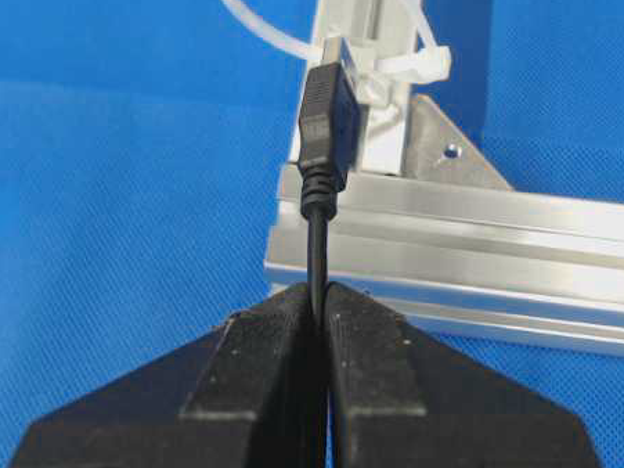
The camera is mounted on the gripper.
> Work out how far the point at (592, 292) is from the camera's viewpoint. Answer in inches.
8.2 inches
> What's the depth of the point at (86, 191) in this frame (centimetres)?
25.6 centimetres
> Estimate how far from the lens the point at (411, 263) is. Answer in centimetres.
21.2 centimetres
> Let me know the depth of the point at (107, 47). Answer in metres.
0.283 metres
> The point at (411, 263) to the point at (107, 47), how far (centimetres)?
13.0 centimetres
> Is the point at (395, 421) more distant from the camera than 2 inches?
yes
